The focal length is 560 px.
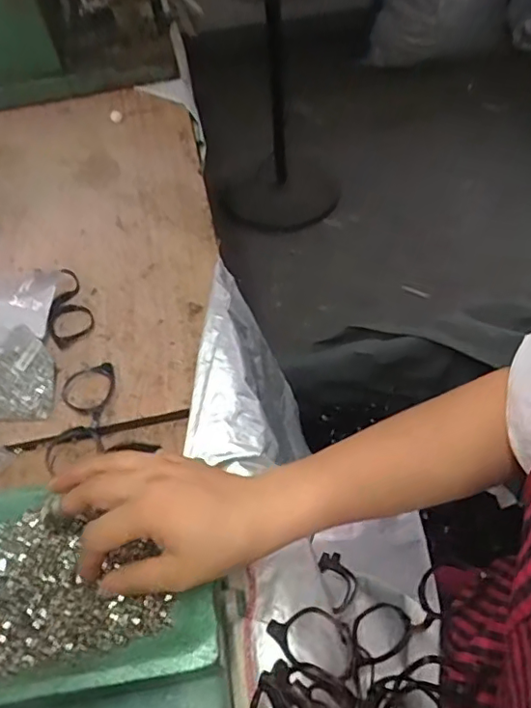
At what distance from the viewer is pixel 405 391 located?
1.644 metres

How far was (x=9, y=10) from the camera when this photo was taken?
4.508 ft

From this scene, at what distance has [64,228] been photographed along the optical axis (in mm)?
982

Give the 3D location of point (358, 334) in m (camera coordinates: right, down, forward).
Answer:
(0.320, -0.068, 1.914)

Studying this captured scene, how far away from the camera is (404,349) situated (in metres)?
1.594

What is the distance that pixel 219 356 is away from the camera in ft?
2.058

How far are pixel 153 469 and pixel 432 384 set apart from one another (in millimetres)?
1403

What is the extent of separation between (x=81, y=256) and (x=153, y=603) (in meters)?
0.638

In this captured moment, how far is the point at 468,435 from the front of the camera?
0.392m

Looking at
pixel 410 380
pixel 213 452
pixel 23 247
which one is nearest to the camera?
pixel 213 452

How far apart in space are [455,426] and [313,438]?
4.170 ft

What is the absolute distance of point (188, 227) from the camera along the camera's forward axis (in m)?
1.012

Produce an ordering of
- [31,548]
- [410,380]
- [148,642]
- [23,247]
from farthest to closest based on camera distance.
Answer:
1. [410,380]
2. [23,247]
3. [31,548]
4. [148,642]

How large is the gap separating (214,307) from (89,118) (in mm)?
1016

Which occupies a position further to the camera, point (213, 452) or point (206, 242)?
point (206, 242)

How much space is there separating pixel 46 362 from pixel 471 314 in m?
1.429

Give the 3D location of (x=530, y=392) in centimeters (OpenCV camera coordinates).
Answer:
(16.5, 2.4, 34.8)

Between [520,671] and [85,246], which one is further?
[85,246]

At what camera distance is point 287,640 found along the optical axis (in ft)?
1.426

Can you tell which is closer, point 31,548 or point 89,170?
point 31,548

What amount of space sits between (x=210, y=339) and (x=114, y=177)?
2.349 feet

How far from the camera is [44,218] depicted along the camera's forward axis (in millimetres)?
1001

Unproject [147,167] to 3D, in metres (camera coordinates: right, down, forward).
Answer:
(-0.273, -0.431, 1.287)
